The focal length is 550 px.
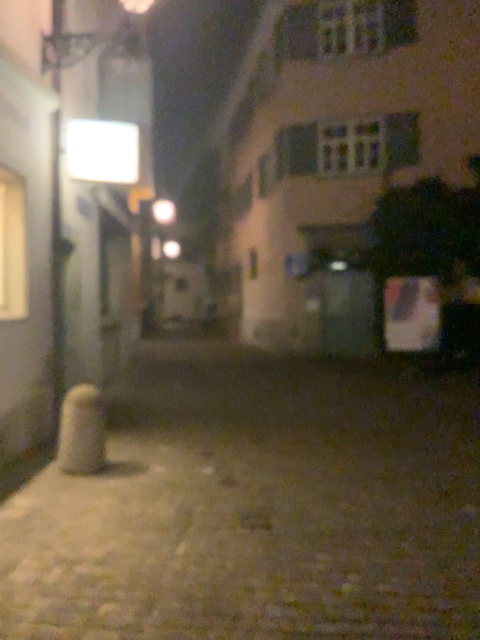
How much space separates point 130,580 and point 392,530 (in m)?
1.75

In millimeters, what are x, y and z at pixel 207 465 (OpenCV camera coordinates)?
(-276, 1332, 4809)

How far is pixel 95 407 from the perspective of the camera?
4582 millimetres

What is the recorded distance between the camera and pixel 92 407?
180 inches

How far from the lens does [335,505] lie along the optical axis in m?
4.00

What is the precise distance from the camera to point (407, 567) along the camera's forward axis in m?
3.12

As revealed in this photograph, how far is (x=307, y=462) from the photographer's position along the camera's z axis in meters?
4.99

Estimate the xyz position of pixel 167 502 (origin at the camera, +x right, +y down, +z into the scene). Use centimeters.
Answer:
(-51, 135, 391)

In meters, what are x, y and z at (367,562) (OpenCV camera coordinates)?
(0.74, 1.43, 3.15)

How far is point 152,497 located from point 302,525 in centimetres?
111

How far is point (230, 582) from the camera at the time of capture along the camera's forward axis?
2854 millimetres

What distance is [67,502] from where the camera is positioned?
3.81m

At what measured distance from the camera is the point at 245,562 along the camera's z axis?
3.08 m

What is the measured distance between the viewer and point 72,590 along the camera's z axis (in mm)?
2740
